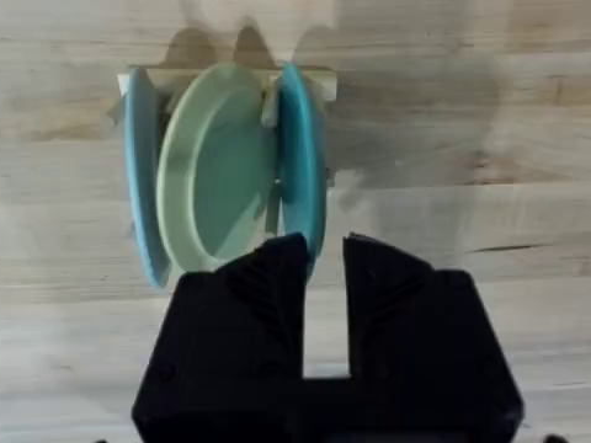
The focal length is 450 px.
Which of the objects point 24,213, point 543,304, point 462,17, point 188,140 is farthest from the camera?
point 543,304

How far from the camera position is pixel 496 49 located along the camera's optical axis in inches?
10.50

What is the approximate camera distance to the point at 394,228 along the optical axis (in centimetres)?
33.6

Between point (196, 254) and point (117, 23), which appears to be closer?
point (196, 254)

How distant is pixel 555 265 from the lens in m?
0.35

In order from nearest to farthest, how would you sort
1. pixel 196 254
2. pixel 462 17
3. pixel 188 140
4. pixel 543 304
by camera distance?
pixel 188 140, pixel 196 254, pixel 462 17, pixel 543 304

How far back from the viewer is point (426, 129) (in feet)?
0.97

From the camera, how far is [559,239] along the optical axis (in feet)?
1.12

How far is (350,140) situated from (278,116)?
69 mm

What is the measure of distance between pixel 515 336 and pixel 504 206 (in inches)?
5.67

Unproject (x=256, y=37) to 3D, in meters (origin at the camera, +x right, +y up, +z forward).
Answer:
(-0.023, 0.108, 0.265)

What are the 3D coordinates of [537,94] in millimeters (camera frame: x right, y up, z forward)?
(156, 82, 281)

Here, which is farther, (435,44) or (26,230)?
(26,230)

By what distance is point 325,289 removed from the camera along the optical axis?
14.45 inches

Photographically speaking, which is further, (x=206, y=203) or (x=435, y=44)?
(x=435, y=44)

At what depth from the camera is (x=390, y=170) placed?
1.017ft

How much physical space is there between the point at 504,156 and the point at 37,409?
1.535ft

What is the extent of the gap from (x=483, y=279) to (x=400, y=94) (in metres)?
0.18

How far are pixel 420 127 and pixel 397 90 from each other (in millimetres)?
31

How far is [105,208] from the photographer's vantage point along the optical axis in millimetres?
326

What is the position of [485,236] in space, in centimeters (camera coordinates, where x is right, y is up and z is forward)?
(14.7, -1.2, 34.0)

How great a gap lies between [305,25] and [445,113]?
105 millimetres

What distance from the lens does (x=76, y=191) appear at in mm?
319
